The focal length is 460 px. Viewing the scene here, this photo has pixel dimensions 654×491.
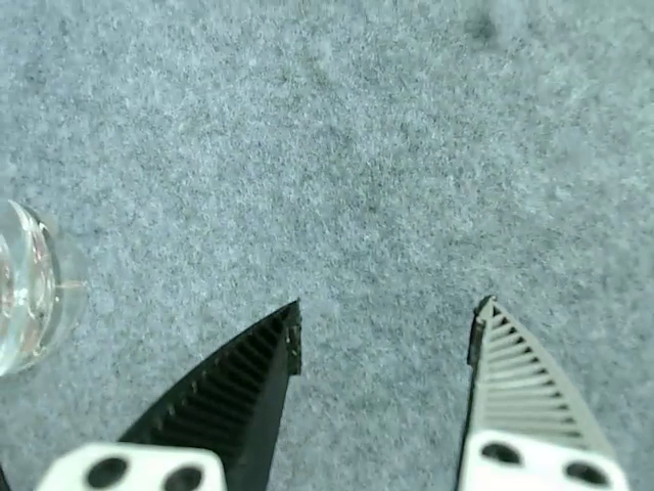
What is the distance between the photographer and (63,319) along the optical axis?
166mm

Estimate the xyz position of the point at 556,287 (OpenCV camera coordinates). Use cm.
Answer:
(7.6, 1.4, 15.4)

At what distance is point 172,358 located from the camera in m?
0.171

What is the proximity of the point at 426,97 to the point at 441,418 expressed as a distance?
0.369 feet

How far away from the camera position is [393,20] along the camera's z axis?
0.572ft

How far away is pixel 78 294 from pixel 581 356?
178 millimetres

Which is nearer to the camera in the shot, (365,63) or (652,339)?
(652,339)

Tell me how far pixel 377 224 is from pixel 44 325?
0.119 meters

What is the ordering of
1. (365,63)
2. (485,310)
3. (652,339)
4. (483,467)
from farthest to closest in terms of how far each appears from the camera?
(365,63) → (652,339) → (485,310) → (483,467)

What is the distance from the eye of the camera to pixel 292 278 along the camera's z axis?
16.8 cm

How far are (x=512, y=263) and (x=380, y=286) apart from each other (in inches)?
1.78

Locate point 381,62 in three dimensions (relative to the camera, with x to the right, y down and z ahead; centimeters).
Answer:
(2.1, -6.8, 17.3)

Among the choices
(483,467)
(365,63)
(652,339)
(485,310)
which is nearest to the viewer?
(483,467)

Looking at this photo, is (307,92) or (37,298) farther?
(307,92)

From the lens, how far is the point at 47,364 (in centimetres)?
17.8

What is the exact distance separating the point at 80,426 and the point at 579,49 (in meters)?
0.226

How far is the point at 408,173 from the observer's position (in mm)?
166

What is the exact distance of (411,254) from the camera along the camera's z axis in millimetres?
162

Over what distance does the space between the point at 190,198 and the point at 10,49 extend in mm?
110

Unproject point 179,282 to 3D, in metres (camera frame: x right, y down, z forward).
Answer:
(-0.055, 0.014, 0.175)

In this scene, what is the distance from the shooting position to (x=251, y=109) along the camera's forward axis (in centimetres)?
17.9

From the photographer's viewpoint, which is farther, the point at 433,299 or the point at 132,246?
the point at 132,246

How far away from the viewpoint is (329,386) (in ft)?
0.528
